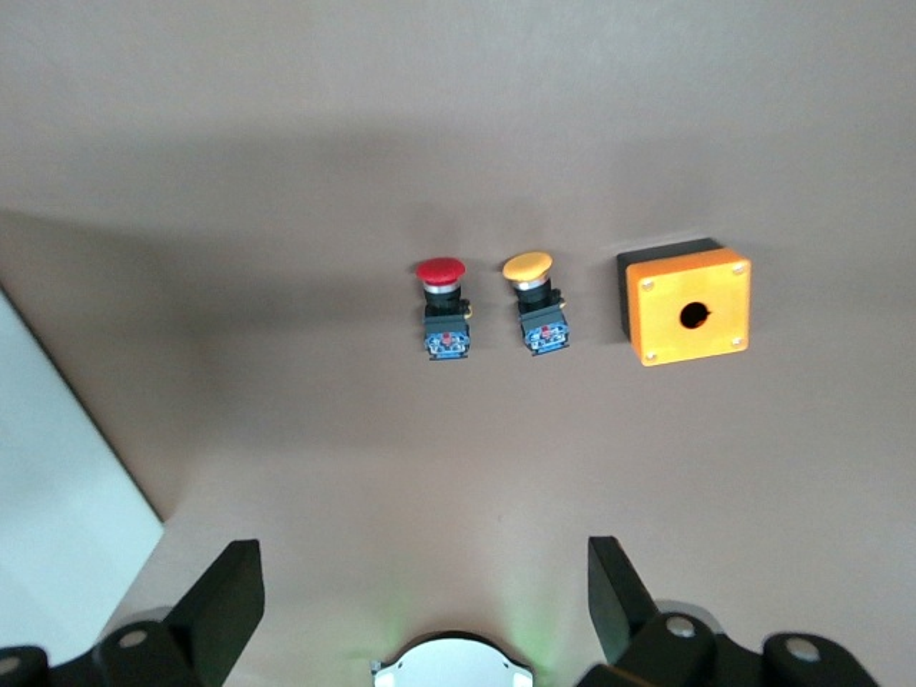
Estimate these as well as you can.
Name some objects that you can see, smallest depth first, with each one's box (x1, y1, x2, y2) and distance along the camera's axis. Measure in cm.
yellow push button: [618, 239, 751, 366]; 40.2 cm
yellow push button: [502, 252, 552, 282]; 41.7 cm
red push button: [416, 258, 465, 288]; 42.1 cm
white panel: [0, 296, 162, 663]; 45.8 cm

